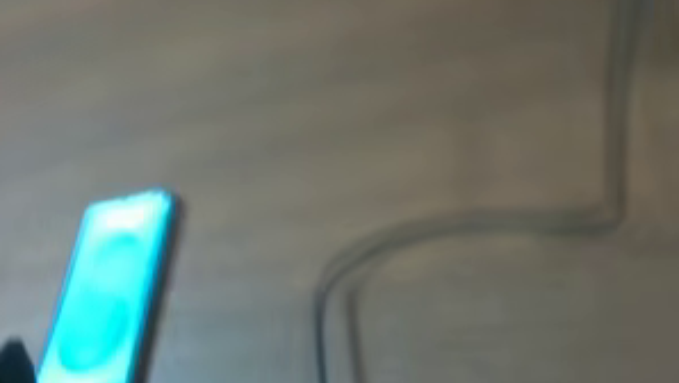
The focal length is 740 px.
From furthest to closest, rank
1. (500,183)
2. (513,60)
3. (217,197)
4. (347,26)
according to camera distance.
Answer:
(347,26) → (217,197) → (513,60) → (500,183)

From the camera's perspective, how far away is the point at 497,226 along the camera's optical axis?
39.9 centimetres

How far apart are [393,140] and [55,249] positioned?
0.246 metres

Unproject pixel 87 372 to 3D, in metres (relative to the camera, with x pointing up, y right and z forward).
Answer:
(-0.102, -0.142, 0.444)

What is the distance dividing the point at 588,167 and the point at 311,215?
0.542ft

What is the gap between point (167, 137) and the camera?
545mm

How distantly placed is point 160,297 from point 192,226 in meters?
0.049

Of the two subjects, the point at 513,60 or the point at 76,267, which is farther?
the point at 76,267

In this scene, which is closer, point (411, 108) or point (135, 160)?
point (411, 108)

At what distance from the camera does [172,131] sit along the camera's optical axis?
54.6 centimetres

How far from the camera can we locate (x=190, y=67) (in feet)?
1.900

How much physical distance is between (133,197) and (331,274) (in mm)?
174

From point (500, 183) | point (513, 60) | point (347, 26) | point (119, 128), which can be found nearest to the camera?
point (500, 183)

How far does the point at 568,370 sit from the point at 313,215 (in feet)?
0.578

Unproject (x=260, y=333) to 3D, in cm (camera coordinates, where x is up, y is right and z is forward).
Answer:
(-7.8, -4.2, 42.2)

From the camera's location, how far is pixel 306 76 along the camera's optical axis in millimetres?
523

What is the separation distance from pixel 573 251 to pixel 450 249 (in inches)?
2.58

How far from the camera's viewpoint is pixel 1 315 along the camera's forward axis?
1.673 ft

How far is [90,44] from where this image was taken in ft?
2.146

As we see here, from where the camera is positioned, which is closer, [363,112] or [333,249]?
[333,249]

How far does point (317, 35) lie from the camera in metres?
0.542

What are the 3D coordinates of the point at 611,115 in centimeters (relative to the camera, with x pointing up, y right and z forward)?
(4.3, 15.5, 40.7)

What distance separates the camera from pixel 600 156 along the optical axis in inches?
15.61
